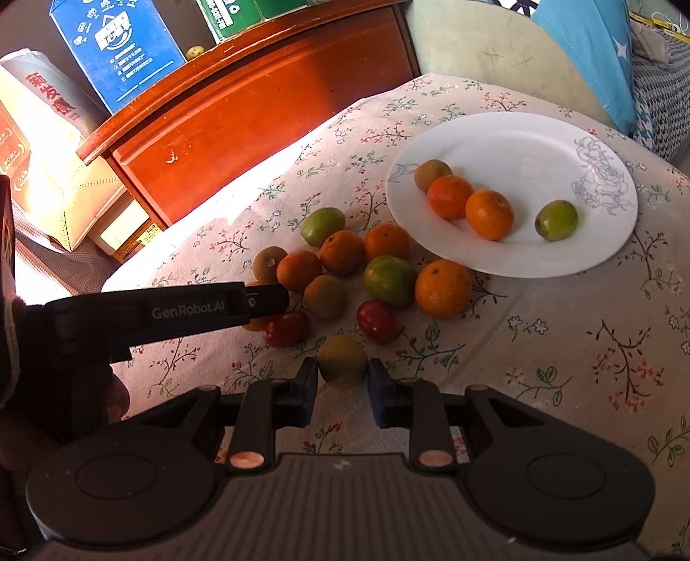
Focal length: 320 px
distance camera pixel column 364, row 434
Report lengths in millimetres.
150 mm
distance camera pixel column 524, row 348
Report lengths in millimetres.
147 mm
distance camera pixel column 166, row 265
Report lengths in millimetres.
323 mm
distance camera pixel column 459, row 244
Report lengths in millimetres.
189 mm
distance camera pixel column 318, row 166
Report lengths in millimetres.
334 mm
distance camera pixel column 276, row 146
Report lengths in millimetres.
396 mm
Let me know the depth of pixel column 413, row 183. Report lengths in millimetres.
239 mm
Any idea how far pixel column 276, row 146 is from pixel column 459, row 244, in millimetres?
308 mm
